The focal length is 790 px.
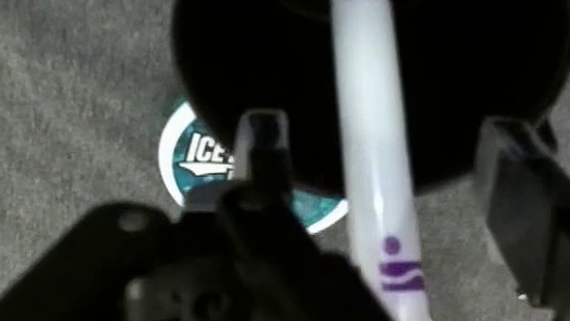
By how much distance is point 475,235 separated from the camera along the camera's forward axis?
33.8cm

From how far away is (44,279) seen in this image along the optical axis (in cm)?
10.4

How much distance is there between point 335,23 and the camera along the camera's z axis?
187 mm

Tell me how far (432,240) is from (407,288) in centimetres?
17.3

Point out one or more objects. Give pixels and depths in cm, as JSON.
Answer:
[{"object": "round container", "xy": [196, 152], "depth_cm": 29.4}]

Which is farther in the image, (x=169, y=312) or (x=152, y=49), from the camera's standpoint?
(x=152, y=49)

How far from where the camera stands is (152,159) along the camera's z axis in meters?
0.321

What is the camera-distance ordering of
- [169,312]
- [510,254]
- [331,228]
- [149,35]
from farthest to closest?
[331,228] > [149,35] > [510,254] > [169,312]

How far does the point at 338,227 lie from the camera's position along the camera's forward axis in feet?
1.106

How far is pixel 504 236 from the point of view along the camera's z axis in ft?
0.539

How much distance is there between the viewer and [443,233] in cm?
33.8

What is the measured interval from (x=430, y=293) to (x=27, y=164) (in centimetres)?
18.4

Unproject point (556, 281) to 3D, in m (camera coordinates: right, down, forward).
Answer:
(0.047, 0.021, 0.142)

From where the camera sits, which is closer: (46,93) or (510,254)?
(510,254)

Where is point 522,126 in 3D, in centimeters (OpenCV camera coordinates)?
(4.8, -0.7, 16.2)

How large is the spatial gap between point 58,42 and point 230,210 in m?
0.187

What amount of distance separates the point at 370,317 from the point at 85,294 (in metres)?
0.036

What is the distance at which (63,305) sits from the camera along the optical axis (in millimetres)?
100
